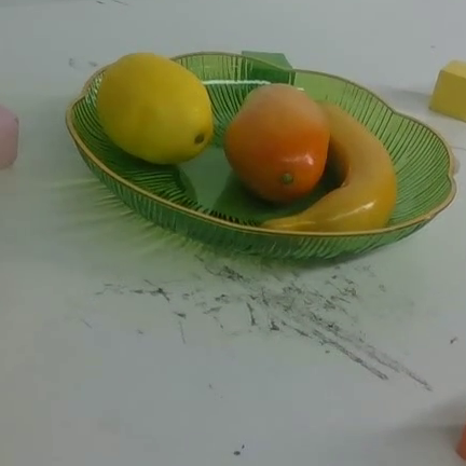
Which of the banana or the lemon would a right-to-left scan of the image pass over first?
the banana
Which direction, left or right, in the image should the banana be carried to place it onto the lemon?
left
